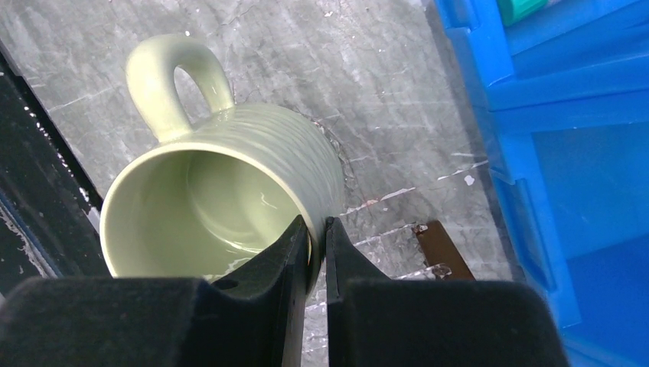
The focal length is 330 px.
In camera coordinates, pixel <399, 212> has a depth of 23.9 centimeters.
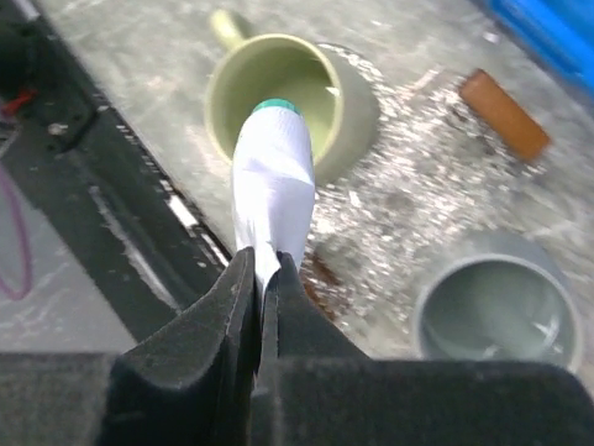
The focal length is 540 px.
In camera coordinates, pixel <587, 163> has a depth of 36.1 centimeters.
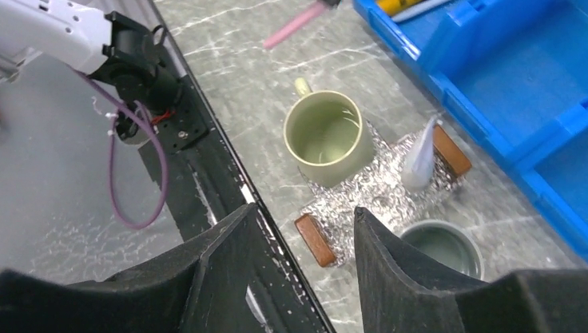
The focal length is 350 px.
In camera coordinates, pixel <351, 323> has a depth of 40.9 centimeters.
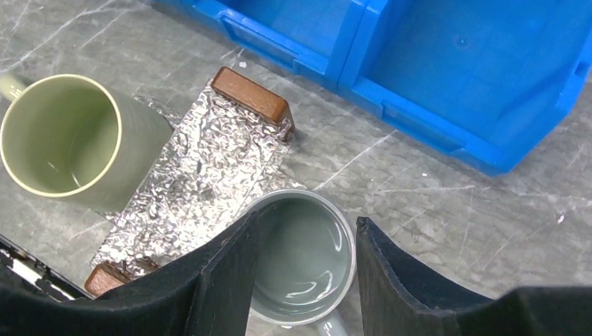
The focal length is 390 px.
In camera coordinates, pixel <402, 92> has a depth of 36.0 centimeters.
